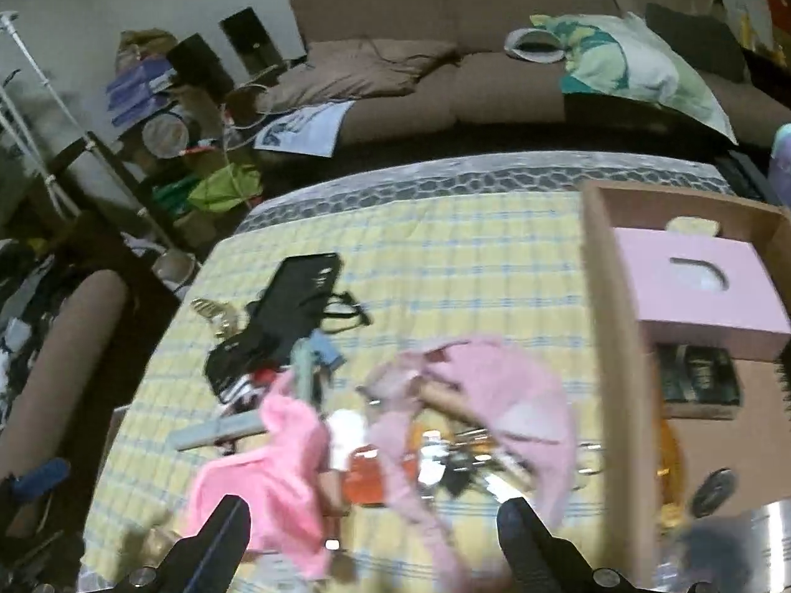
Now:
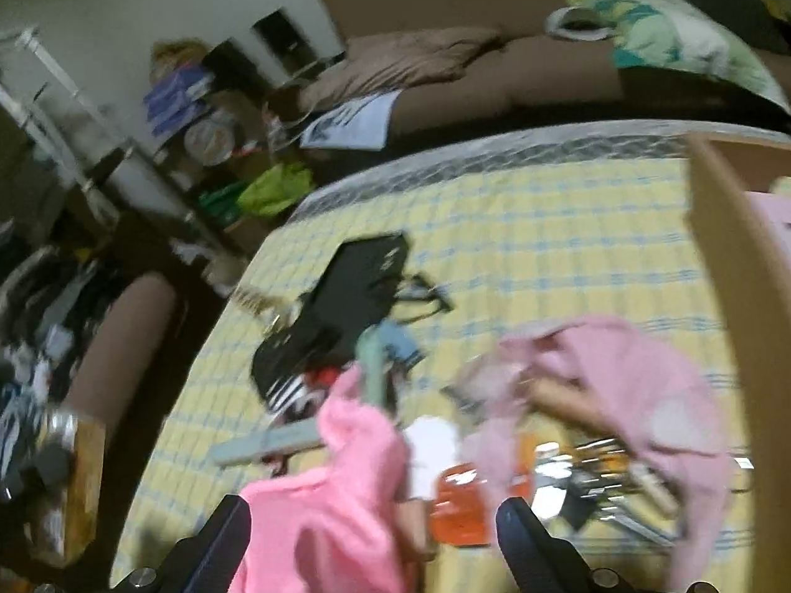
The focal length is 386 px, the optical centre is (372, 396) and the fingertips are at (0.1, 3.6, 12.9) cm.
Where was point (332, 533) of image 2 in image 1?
[271, 497]
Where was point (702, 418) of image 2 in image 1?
[553, 416]
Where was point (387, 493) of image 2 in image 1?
[313, 466]
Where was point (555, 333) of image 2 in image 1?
[443, 348]
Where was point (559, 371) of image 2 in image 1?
[444, 377]
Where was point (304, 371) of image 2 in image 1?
[249, 371]
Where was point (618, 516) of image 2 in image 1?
[486, 486]
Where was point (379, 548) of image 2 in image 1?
[306, 507]
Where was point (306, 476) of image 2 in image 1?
[252, 454]
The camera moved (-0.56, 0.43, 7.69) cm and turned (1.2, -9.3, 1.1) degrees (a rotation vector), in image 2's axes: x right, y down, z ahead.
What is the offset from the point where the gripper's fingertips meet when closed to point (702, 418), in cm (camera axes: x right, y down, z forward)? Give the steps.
Match in image 1: (553, 416)
Lens distortion: too large to triangulate
Depth ≈ 13.5 cm
Right of the camera ≈ 15.9 cm
Down from the camera ≈ 1.1 cm
From the fingertips = (right, down, depth) - fingertips = (15.9, 1.1, 13.5) - (0.1, 3.6, 12.9) = (15.8, -2.5, 0.6) cm
Between the fingers? no
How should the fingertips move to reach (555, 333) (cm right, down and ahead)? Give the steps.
Match in image 1: (443, 348)
Lens distortion: too large to triangulate
Depth ≈ 20.7 cm
Right of the camera ≈ 10.8 cm
Down from the camera ≈ -3.7 cm
From the fingertips = (right, down, depth) - fingertips = (10.8, -3.7, 20.7) - (0.1, 3.6, 12.9) = (10.7, -7.3, 7.8) cm
Between the fingers? no
